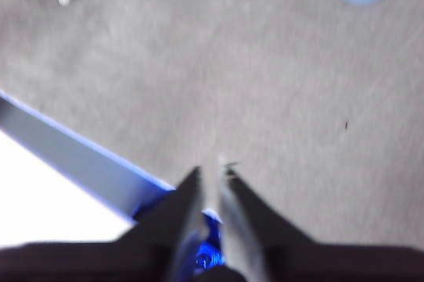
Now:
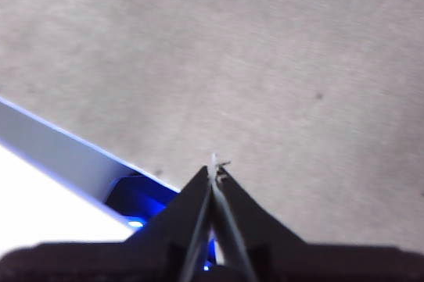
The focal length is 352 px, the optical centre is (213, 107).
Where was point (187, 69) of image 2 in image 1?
[219, 95]
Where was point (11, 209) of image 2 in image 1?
[43, 224]
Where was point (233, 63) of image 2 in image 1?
[263, 91]
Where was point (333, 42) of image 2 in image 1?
[359, 75]
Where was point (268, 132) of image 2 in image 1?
[296, 157]
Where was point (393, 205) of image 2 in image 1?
[420, 234]
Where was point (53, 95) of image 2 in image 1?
[92, 116]
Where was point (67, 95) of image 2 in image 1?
[105, 117]
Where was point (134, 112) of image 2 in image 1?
[167, 134]
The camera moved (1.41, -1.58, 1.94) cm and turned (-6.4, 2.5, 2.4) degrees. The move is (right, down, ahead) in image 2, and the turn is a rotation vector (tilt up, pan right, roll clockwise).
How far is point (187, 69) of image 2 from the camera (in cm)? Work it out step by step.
Match in image 1: (219, 95)
Lens distortion: small
Corrected for the turn = (219, 95) rotated by (6.4, -2.5, -2.4) degrees = (202, 55)
Disparity in x = 202 - 187 = 15 px
Pixels from centre = 202 - 213 = -11 px
Depth = (focal length * move right - pixels from centre * move ahead) / disparity = (352 * 1.41 - (-11) * 1.94) / 15 = (496.32 - (-21.34)) / 15 = 517.66 / 15 = 34.5 cm
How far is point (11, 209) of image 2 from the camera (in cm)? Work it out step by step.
Match in image 1: (43, 224)
Lens distortion: small
Corrected for the turn = (43, 224) rotated by (6.4, -2.5, -2.4) degrees = (34, 191)
Disparity in x = 34 - 11 = 23 px
Pixels from centre = 34 - 213 = -179 px
Depth = (focal length * move right - pixels from centre * move ahead) / disparity = (352 * 1.41 - (-179) * 1.94) / 23 = (496.32 - (-347.26)) / 23 = 843.58 / 23 = 36.7 cm
